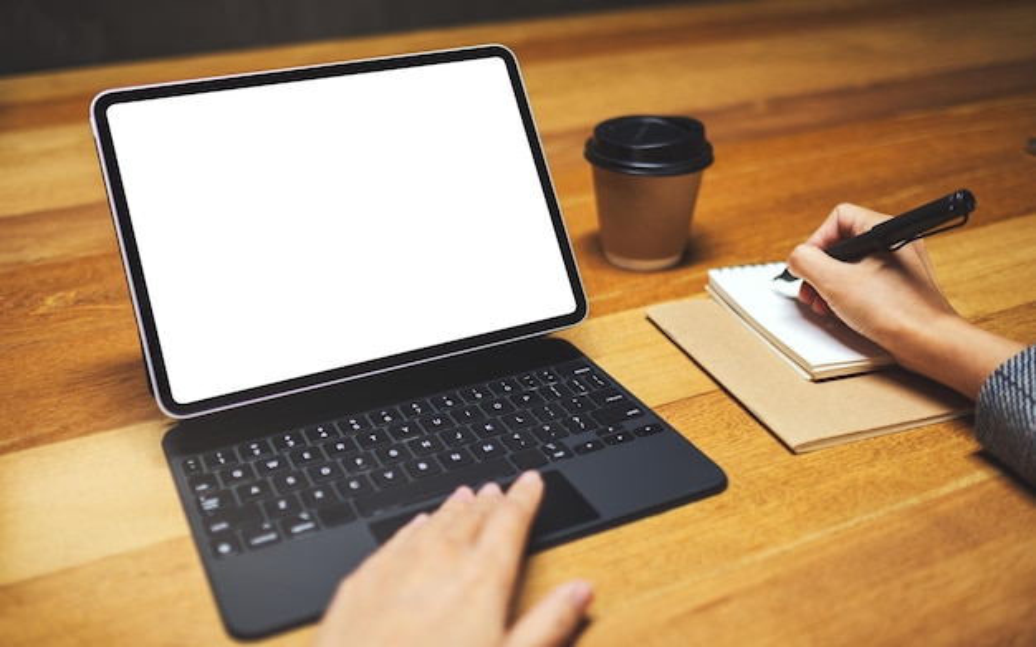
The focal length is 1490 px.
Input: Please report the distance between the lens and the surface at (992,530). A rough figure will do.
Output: 75 centimetres.
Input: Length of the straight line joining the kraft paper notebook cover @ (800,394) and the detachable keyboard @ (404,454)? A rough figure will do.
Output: About 23 centimetres, straight-line.
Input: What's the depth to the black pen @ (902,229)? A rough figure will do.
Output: Approximately 85 centimetres.
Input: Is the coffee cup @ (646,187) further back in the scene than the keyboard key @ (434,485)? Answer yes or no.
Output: yes
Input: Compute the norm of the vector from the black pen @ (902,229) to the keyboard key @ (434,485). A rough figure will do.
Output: Straight line: 31 centimetres.
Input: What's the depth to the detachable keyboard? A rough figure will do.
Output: About 78 centimetres.
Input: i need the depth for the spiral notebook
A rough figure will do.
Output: Depth: 90 centimetres.
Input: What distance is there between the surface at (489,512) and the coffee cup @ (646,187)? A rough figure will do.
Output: 31 centimetres
